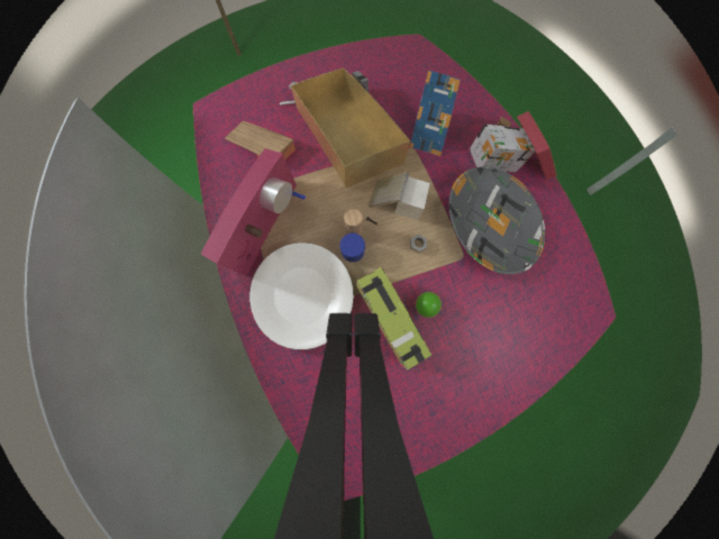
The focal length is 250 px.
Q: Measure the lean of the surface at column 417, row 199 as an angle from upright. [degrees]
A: 89°.
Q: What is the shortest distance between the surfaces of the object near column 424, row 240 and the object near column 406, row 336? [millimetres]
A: 69 millimetres.
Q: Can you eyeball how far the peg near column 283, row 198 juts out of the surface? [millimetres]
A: 27 millimetres.
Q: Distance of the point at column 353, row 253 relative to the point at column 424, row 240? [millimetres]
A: 121 millimetres.
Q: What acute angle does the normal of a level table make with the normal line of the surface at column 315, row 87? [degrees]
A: 90°.
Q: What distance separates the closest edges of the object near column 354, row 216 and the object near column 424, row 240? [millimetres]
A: 82 millimetres.
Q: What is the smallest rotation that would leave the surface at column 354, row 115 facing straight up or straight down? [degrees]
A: 0°.
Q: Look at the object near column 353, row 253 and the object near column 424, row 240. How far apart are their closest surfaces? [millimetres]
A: 76 millimetres.
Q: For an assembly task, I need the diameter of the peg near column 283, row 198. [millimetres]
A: 50 millimetres.
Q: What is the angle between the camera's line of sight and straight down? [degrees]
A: 11°.
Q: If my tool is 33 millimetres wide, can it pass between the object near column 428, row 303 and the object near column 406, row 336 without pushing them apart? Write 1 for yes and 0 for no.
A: 0
